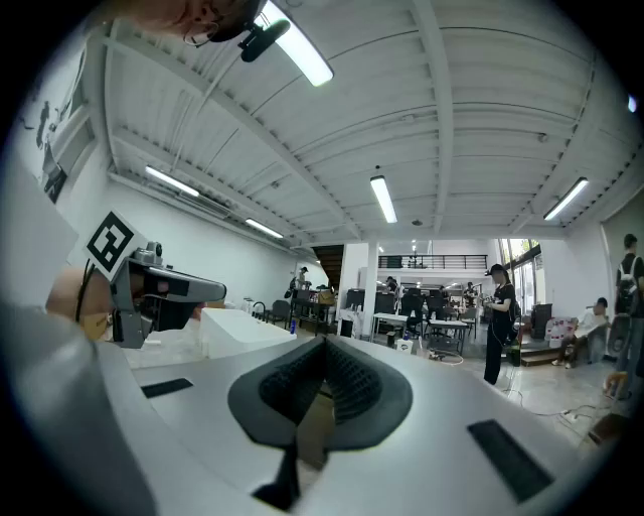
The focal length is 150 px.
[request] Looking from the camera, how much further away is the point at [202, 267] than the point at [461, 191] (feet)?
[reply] 6.1 ft
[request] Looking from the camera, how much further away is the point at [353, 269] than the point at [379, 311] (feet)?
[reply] 4.7 ft
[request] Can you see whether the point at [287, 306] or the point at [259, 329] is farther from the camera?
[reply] the point at [287, 306]
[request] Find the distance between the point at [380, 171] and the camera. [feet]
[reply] 7.1 ft
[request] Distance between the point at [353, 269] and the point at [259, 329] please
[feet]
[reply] 13.1 ft
